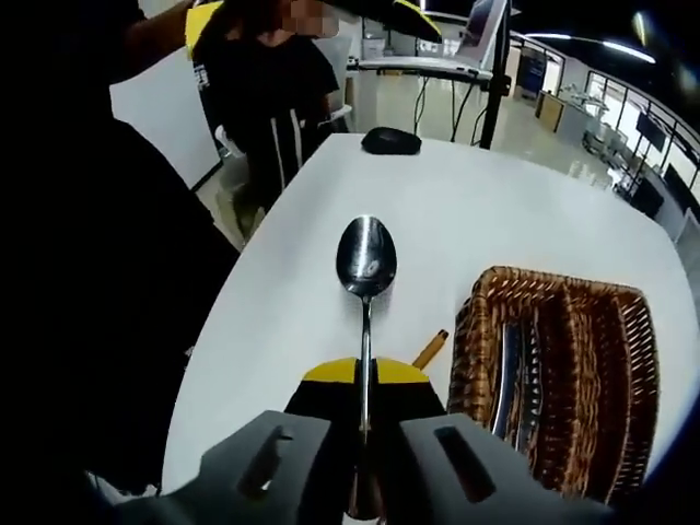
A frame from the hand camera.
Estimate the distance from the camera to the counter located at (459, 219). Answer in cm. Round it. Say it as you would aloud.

twenty-five centimetres

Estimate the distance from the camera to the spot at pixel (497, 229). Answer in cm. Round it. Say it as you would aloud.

twenty-four centimetres

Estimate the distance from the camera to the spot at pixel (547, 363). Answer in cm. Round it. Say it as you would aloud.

thirteen centimetres

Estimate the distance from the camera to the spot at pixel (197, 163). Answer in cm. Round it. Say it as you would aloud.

one hundred sixty-nine centimetres

